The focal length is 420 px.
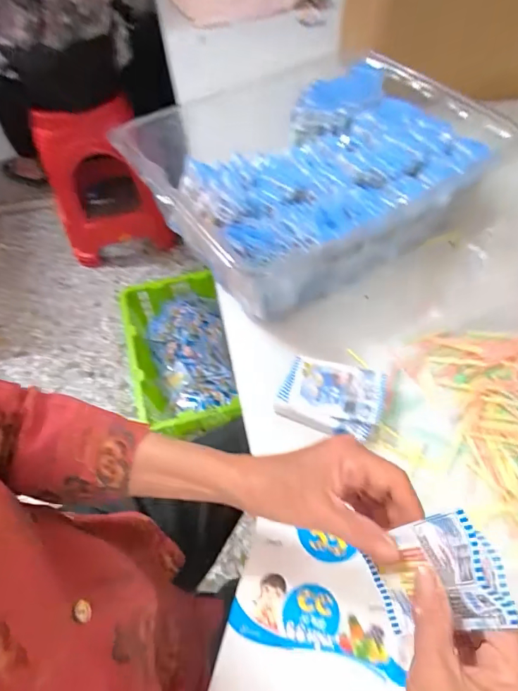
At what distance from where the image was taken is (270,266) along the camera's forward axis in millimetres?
489

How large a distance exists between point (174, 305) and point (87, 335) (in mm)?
311

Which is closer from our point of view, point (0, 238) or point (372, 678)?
point (372, 678)

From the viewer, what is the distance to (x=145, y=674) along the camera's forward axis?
0.979 feet

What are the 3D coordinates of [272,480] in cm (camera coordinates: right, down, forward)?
(0.9, 9.4, 28.6)

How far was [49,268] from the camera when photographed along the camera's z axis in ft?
4.919

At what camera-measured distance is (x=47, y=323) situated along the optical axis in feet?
4.511

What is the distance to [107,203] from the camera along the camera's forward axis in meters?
1.467

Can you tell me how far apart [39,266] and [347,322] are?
4.301 feet

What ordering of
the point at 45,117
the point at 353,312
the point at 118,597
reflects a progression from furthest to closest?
the point at 45,117 → the point at 353,312 → the point at 118,597

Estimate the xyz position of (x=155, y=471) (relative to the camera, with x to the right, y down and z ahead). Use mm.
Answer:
(-79, 97, 319)

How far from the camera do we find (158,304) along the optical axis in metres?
1.274

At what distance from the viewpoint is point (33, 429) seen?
1.084 feet

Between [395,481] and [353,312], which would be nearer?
[395,481]

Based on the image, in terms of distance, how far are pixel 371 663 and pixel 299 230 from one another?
422 mm

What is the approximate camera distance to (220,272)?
0.574 metres

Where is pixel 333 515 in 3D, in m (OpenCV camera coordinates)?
(0.050, 0.114, 0.274)

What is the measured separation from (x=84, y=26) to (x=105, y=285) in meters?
0.669

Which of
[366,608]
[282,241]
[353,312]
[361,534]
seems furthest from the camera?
[353,312]

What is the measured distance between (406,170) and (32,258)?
1.352 metres

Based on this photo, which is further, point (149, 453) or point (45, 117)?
point (45, 117)

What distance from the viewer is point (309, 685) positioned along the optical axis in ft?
1.066

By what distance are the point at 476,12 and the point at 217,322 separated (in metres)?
0.920
